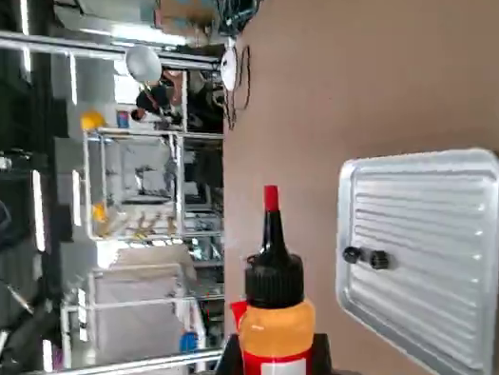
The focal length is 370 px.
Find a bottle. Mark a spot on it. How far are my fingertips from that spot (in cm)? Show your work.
Where the fingertips would meet: pixel (281, 348), depth ~ 15.6 cm
Bottle: pixel (276, 326), depth ~ 12.3 cm
Forward = object depth - fingertip depth = 12.3 - 15.6 = -3.3 cm
Right of the fingertips ~ 0.0 cm
Down from the fingertips ~ -1.9 cm
Total distance = sqrt(forward**2 + right**2 + down**2) = sqrt((-3.3)**2 + 0.0**2 + (-1.9)**2) = 3.8 cm
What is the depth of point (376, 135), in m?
0.433
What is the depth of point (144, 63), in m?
1.070
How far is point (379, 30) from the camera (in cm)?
42.3
